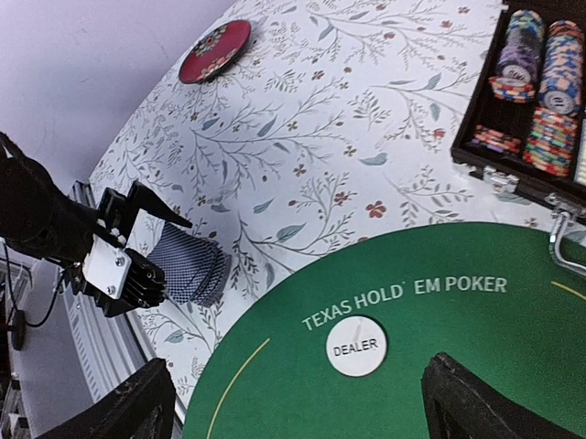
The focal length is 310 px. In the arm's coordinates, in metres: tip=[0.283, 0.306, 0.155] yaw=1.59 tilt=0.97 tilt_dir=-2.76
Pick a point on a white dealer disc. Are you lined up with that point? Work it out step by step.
White dealer disc: at (357, 340)
Spot straight below the gripper: (387, 358)
Gap right in the image ≈ -0.022 m
Gap up in the image ≈ 0.015 m
Image right, in the arm's axes = (cos(yaw), sin(yaw)) = (cos(1.59), sin(1.59)) = (-0.019, 1.000)
Image up, in the arm's axes = (-sin(yaw), cos(yaw)) = (-1.000, -0.019)
Move = gap right * image right + gap up * image up = -0.022 * (-0.019, 1.000) + 0.015 * (-1.000, -0.019) = (-0.015, -0.022) m
New position = tip + move = (0.283, 0.306) + (-0.015, -0.022) = (0.268, 0.284) m
Length of the move = sqrt((-0.015)^2 + (-0.022)^2) = 0.027 m
Lined up (within 0.02 m)? 0.027 >= 0.02, so no
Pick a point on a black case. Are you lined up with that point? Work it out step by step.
Black case: at (509, 118)
Spot straight below the gripper: (387, 358)
Gap right in the image ≈ 0.138 m
Gap up in the image ≈ 0.168 m
Image right, in the arm's axes = (cos(yaw), sin(yaw)) = (cos(1.59), sin(1.59)) = (-0.019, 1.000)
Image up, in the arm's axes = (-sin(yaw), cos(yaw)) = (-1.000, -0.019)
Move = gap right * image right + gap up * image up = 0.138 * (-0.019, 1.000) + 0.168 * (-1.000, -0.019) = (-0.171, 0.135) m
New position = tip + move = (0.283, 0.306) + (-0.171, 0.135) = (0.112, 0.441) m
Length of the move = sqrt((-0.171)^2 + 0.135^2) = 0.218 m
Lined up (within 0.02 m)? 0.218 >= 0.02, so no
